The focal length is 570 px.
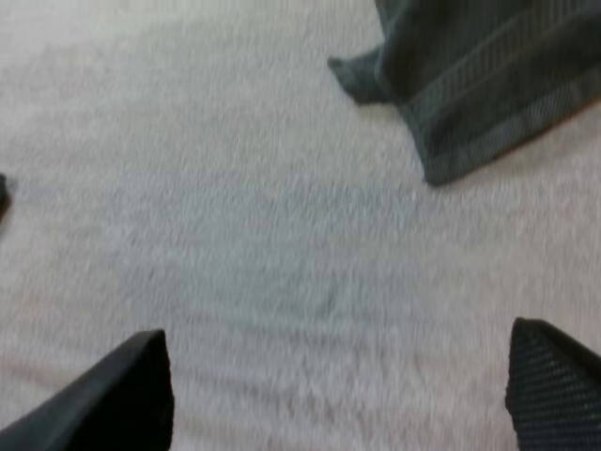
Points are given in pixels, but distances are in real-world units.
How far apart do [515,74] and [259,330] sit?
245 millimetres

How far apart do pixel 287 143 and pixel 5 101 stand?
419 millimetres

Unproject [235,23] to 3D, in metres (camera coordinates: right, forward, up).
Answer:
(-0.071, 0.570, 0.209)

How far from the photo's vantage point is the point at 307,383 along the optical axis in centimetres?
37.2

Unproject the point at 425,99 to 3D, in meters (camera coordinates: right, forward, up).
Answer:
(0.084, 0.408, 0.096)

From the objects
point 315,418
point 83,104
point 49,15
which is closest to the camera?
point 315,418

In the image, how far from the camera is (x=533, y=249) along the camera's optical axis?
1.150ft

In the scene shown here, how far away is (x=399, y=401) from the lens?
34.3cm

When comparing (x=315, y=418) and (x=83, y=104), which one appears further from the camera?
(x=83, y=104)

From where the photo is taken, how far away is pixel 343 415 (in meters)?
0.35

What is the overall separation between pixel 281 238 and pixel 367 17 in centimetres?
21.4

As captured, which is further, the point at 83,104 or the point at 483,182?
the point at 83,104

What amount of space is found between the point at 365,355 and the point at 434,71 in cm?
20.5

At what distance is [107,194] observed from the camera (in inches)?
21.14

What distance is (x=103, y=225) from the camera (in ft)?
1.71

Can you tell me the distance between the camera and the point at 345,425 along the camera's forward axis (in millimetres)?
351

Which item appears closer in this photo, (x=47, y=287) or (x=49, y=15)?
(x=47, y=287)

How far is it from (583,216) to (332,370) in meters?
0.18

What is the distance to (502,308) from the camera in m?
0.34

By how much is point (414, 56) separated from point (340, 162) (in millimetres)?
93

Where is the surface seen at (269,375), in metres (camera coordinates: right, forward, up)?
(-0.026, 0.386, -0.095)

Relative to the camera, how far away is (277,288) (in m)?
0.41

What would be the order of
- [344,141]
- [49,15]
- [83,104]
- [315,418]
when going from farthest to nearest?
[49,15] > [83,104] > [344,141] > [315,418]
